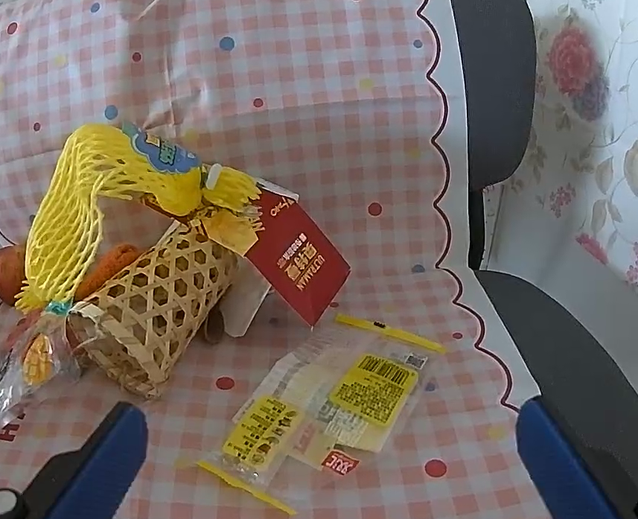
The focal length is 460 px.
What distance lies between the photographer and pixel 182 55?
41.6 centimetres

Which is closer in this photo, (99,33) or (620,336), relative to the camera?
(99,33)

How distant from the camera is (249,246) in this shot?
36.7cm

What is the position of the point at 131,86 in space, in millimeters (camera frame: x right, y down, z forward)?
(-187, -174, 409)

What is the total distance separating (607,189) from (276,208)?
0.493 meters

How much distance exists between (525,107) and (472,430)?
35.3 centimetres

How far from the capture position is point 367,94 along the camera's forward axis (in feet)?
1.474

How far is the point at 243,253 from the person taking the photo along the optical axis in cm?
36.1

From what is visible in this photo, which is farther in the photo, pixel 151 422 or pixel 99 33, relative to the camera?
pixel 99 33

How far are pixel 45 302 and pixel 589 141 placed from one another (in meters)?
0.721

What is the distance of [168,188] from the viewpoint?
1.060ft

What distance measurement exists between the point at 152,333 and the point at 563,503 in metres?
0.281

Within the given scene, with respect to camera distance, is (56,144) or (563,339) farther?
(56,144)

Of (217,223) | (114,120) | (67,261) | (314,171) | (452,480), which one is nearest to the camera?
(452,480)

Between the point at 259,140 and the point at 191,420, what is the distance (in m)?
0.279

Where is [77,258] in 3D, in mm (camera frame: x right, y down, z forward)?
(-172, -2, 295)

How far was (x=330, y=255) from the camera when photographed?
16.67 inches

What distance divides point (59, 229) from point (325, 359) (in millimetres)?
237

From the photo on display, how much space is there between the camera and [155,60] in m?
0.414

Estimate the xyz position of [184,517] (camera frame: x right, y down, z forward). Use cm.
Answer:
(-8.6, 16.2, 24.8)

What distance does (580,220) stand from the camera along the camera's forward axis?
2.098ft

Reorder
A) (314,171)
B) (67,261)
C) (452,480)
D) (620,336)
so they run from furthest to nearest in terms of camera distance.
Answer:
(620,336), (314,171), (67,261), (452,480)

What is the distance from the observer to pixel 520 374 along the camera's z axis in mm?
352
